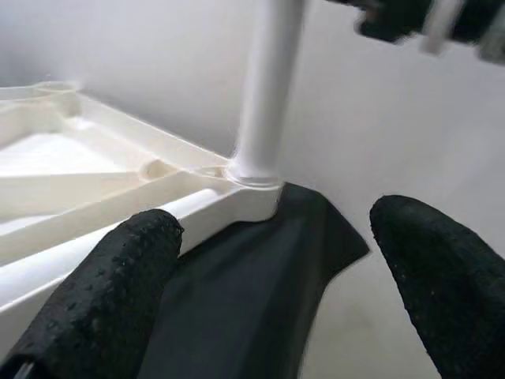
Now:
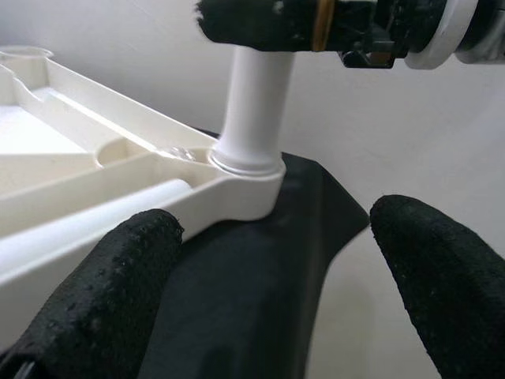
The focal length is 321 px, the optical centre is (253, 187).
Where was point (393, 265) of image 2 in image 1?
on the gripper
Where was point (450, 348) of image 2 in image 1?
on the gripper
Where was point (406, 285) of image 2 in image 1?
on the gripper
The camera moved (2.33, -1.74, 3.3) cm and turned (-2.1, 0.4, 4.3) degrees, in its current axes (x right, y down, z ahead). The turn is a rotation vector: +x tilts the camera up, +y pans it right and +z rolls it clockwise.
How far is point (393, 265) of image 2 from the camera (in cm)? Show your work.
Same point in image 1: it moves with the camera, so can't triangulate
Depth ≈ 8.8 cm
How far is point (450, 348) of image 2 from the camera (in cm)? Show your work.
Same point in image 1: it moves with the camera, so can't triangulate
Depth ≈ 6.7 cm
